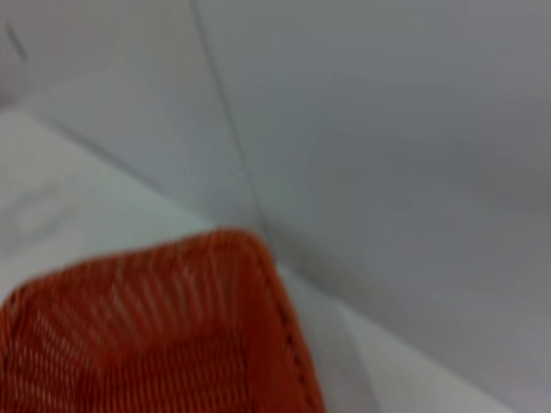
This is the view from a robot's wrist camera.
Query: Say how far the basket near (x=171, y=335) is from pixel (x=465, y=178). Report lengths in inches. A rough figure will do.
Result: 12 inches.
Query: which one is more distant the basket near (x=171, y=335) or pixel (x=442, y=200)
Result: The basket near (x=171, y=335).
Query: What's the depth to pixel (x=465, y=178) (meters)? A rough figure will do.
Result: 0.26 meters.
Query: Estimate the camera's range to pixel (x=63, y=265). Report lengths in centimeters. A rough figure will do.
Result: 55 centimeters.
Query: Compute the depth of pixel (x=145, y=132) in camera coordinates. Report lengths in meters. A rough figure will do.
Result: 0.52 meters.
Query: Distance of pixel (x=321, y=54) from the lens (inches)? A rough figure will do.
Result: 11 inches.
